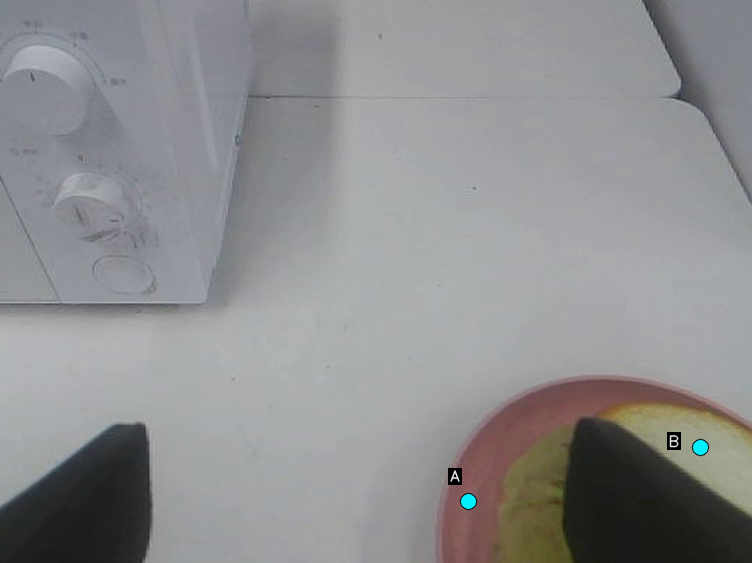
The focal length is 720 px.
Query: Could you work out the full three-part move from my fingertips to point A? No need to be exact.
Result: 62 mm right / 169 mm down / 213 mm forward
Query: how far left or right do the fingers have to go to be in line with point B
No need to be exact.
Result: 175 mm right
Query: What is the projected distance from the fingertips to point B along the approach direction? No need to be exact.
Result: approximately 207 mm
